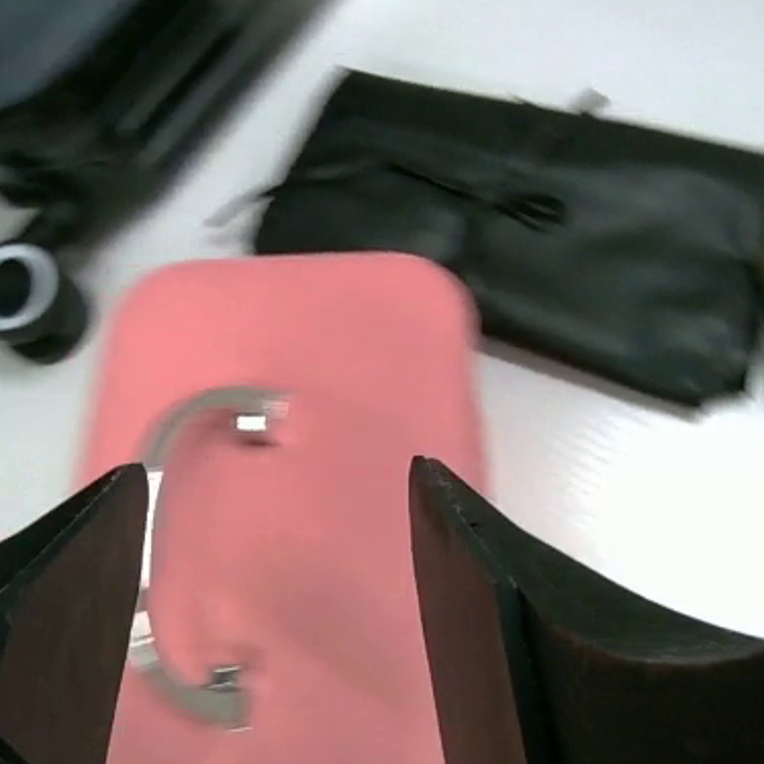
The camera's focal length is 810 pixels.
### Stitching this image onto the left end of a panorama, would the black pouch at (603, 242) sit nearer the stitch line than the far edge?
yes

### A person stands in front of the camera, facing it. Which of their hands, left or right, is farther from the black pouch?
right

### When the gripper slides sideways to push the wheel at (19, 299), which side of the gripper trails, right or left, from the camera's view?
right

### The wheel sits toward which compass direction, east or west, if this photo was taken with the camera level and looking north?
west

